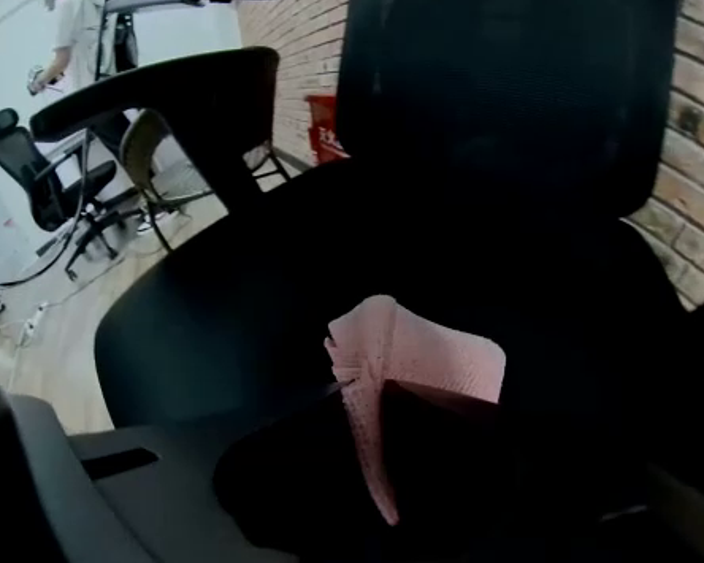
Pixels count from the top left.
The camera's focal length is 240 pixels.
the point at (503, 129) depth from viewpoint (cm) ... 22.2
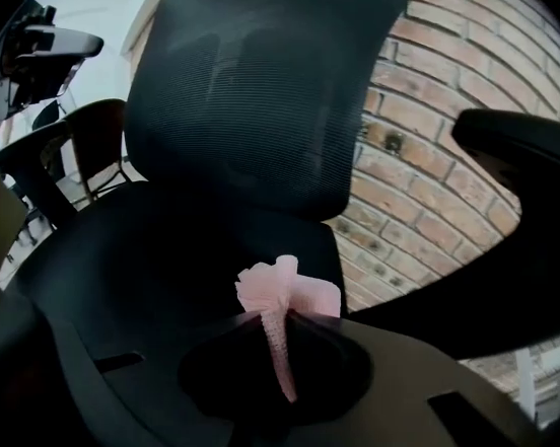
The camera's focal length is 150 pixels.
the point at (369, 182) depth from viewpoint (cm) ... 29.0
